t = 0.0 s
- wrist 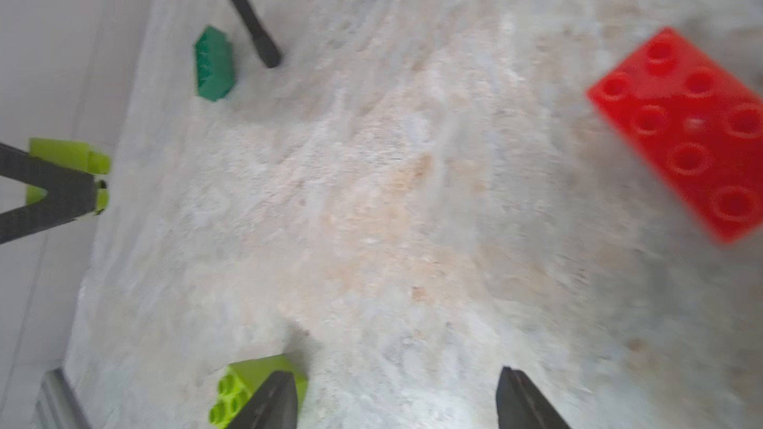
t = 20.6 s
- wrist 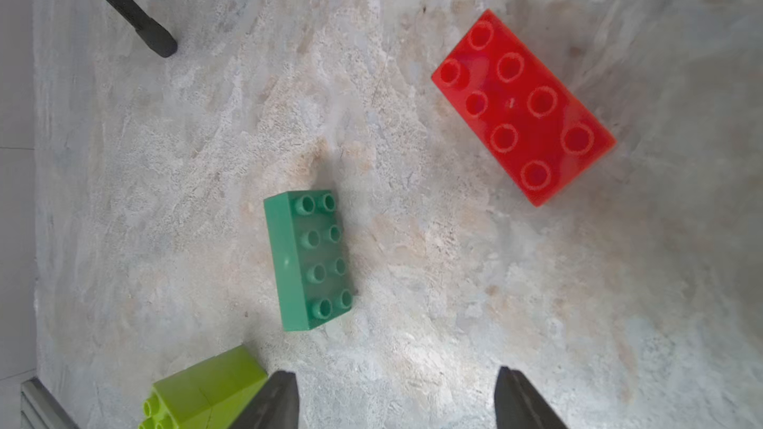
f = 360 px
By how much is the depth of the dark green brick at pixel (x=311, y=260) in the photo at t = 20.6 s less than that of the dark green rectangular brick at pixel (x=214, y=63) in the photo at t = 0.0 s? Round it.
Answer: 0.15 m
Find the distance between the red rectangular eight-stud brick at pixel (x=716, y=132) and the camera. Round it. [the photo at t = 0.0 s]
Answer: 0.11 m
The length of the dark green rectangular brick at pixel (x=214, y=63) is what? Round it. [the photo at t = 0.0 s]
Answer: 0.07 m
